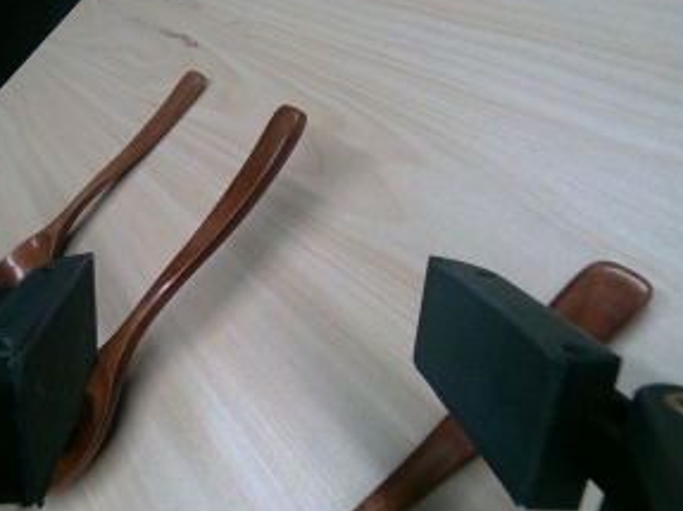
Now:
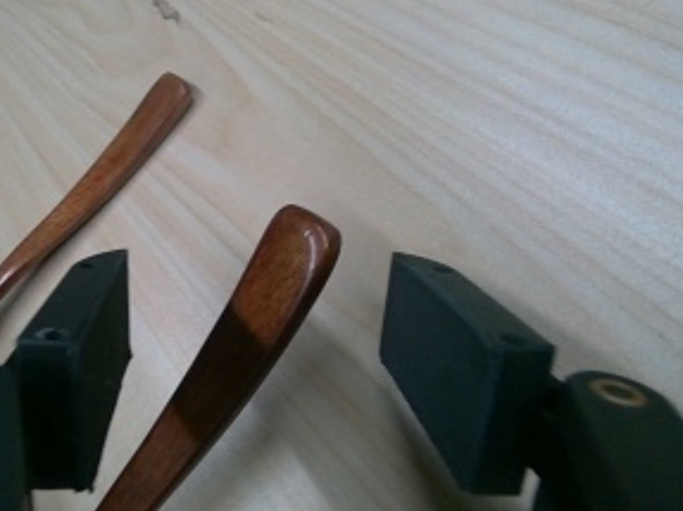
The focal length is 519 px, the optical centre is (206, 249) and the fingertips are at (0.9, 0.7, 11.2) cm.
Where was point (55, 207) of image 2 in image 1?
[119, 154]
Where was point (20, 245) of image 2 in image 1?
[96, 176]
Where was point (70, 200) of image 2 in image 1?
[129, 148]
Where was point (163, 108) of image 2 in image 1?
[186, 89]
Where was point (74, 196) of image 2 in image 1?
[131, 146]
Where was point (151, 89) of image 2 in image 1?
[179, 81]
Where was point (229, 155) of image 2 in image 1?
[228, 109]
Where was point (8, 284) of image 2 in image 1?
[90, 195]
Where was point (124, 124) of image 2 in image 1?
[162, 104]
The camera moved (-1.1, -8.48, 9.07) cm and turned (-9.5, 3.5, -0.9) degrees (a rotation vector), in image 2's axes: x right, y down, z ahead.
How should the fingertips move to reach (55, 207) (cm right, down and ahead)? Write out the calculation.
Match in image 1: (119, 154)
Lens distortion: small
Without the rotation = (119, 154) rotated by (9.5, -3.5, 0.9) degrees = (83, 58)
Shift in y = 58 − 207 = -149 px
Pixels from centre = 58 − 249 = -191 px
Depth = (focal length × move down − pixels from centre × move ahead) ÷ shift = (519 × (-8.48) − (-191) × 9.07) ÷ (-149) = (-4401.12 − (-1732.37)) ÷ (-149) = -2668.75 ÷ (-149) = 17.9 cm
Right of the camera = (x − centre x) × depth ÷ focal length = (55 − 206) × 17.9 ÷ 519 = -5.2 cm
Down from the camera = (y − centre y) × depth ÷ focal length = (207 − 249) × 17.9 ÷ 519 = -1.4 cm
Offset = (right, down, depth) − fingertips = (-5.2, -1.4, 17.9) − (0.9, 0.7, 11.2) = (-6.1, -2.1, 6.7) cm
Between the fingers? no
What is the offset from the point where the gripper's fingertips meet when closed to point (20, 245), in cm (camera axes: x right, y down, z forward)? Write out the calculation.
Match in image 1: (96, 176)
Lens distortion: small
Without the rotation = (96, 176) rotated by (9.5, -3.5, 0.9) degrees = (59, 81)
Shift in y = 81 − 245 = -164 px
Pixels from centre = 81 − 249 = -168 px
Depth = (focal length × move down − pixels from centre × move ahead) ÷ shift = (519 × (-8.48) − (-168) × 9.07) ÷ (-164) = (-4401.12 − (-1523.76)) ÷ (-164) = -2877.36 ÷ (-164) = 17.5 cm
Right of the camera = (x − centre x) × depth ÷ focal length = (20 − 206) × 17.5 ÷ 519 = -6.3 cm
Down from the camera = (y − centre y) × depth ÷ focal length = (245 − 249) × 17.5 ÷ 519 = -0.1 cm
Offset = (right, down, depth) − fingertips = (-6.3, -0.1, 17.5) − (0.9, 0.7, 11.2) = (-7.2, -0.8, 6.3) cm
Between the fingers? no
